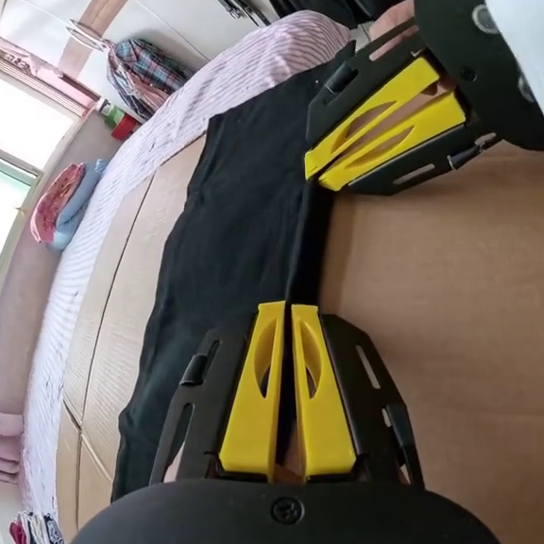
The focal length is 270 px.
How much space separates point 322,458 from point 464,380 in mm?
115

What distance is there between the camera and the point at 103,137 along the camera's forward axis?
2.391 metres

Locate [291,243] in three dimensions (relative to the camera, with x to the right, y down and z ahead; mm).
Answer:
(17, -26, 237)

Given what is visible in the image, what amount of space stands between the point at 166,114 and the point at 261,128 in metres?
1.028

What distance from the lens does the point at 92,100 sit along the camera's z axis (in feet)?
7.537

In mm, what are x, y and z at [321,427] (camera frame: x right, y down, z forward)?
(14, 44, 67)

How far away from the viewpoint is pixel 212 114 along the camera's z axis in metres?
0.681

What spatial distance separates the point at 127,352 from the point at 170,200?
0.312 metres

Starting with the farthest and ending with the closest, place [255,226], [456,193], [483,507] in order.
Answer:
1. [255,226]
2. [456,193]
3. [483,507]

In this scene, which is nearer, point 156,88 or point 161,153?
point 161,153

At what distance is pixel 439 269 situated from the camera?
155 millimetres

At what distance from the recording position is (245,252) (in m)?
0.280

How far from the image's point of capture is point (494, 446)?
0.092 metres

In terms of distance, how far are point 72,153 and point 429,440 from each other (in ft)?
10.461

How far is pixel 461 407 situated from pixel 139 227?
0.683 metres

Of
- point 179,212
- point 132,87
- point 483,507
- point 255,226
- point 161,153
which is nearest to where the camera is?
point 483,507

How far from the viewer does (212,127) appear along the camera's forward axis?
19.17 inches

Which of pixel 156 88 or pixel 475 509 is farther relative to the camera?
pixel 156 88

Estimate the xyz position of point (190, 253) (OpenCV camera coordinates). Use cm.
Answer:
(-10.9, -2.6, 34.9)

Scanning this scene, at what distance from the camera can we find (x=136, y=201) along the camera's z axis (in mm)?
729

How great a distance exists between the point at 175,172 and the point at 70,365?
2.186 ft

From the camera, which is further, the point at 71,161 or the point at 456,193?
the point at 71,161

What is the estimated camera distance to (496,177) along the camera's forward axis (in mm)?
147
